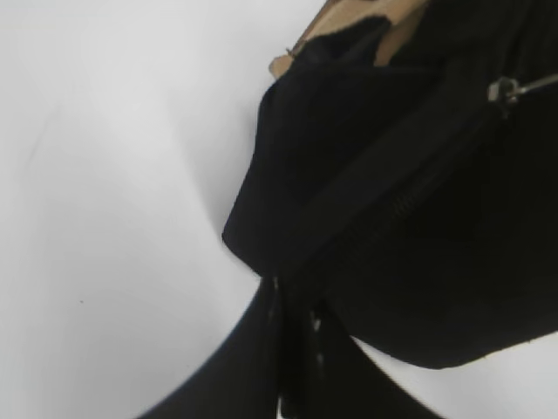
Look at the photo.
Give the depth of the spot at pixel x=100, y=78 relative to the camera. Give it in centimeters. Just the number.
28
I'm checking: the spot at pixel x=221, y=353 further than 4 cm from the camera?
Yes.
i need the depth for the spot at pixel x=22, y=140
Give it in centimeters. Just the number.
26
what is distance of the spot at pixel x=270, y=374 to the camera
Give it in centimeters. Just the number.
7
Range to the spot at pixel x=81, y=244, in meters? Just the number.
0.24
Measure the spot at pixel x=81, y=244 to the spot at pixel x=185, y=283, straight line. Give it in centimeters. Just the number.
6
